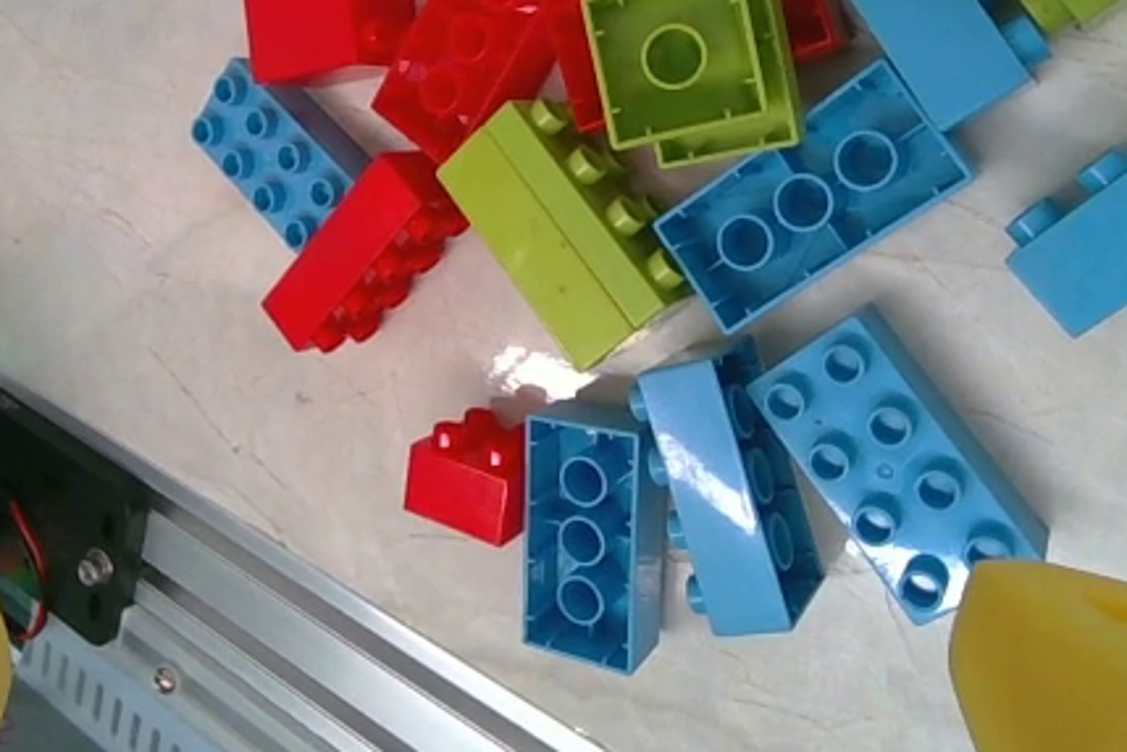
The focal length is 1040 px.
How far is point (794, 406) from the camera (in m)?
0.24
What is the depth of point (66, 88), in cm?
39.0
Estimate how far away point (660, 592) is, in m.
0.28
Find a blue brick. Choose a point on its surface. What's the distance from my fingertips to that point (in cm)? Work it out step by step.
Where the fingertips would meet: at (474, 619), depth ≈ 9.3 cm
Blue brick: at (865, 422), depth ≈ 22.4 cm
Ahead = object depth - fingertip depth = 22.4 - 9.3 = 13.1 cm
Right of the fingertips ≈ 8.7 cm
Down from the fingertips ≈ 0.7 cm
Distance = √(ahead² + right² + down²) = √(13.1² + 8.7² + 0.7²) = 15.7 cm
